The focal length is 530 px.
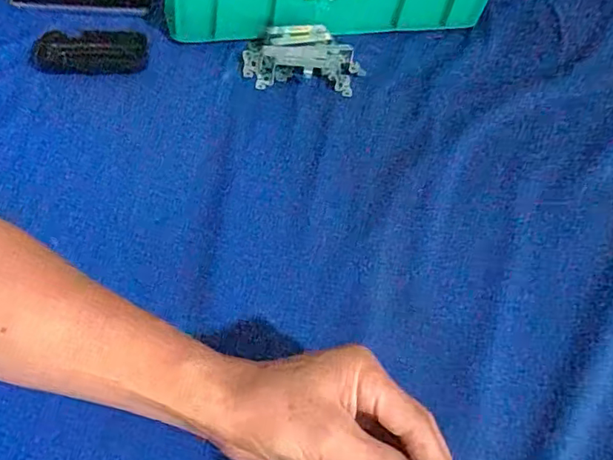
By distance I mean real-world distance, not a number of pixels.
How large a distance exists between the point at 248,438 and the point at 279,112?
36.3 centimetres

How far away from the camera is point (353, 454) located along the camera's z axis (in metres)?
0.288

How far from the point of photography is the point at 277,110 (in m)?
0.566

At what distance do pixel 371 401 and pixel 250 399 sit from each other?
6.6cm

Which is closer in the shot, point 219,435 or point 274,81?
point 219,435

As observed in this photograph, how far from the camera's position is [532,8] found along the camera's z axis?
0.696 m

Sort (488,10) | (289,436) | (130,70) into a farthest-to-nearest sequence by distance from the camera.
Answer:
(488,10) → (130,70) → (289,436)

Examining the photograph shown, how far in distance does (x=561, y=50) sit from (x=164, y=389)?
65.3 cm

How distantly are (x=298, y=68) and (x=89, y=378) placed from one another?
0.381 m

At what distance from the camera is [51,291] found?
31.6 centimetres

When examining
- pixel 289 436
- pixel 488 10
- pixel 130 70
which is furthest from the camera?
pixel 488 10

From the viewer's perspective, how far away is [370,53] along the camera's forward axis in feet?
2.001

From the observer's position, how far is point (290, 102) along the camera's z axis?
0.567m

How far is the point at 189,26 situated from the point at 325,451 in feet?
1.538

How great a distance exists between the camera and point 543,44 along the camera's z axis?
69.5 cm

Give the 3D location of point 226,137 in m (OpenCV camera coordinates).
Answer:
(-0.088, -0.102, 0.566)

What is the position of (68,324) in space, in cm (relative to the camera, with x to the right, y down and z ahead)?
(-14.4, 5.7, 31.1)

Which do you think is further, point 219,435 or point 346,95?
point 346,95

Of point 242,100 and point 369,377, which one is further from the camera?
point 242,100

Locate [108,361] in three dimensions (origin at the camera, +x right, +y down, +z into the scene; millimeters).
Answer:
(-117, 77, 308)

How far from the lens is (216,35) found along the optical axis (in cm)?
57.9

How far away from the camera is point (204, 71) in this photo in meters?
0.567
